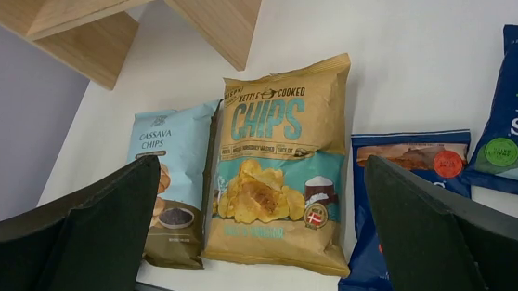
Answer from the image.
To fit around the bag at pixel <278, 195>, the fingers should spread 0.17 m.
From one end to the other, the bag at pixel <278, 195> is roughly 0.25 m.
